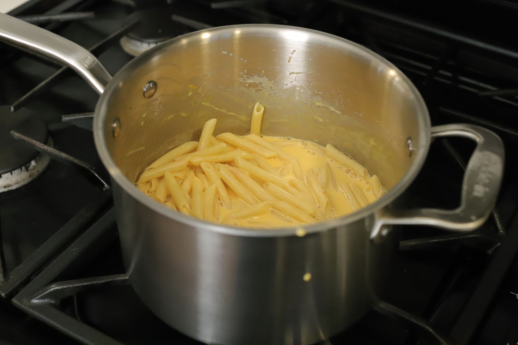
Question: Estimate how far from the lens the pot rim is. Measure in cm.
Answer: 47.1

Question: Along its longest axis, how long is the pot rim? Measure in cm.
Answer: 21.3

